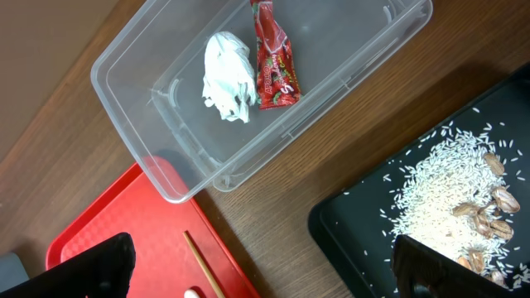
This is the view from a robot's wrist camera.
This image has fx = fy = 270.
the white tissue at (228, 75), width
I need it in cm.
about 6.1 centimeters

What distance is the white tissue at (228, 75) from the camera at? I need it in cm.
about 31.9 centimeters

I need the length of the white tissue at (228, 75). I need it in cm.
about 10.0 centimeters

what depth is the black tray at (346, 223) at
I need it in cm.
about 30.5 centimeters

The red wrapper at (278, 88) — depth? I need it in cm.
about 31.1 centimeters

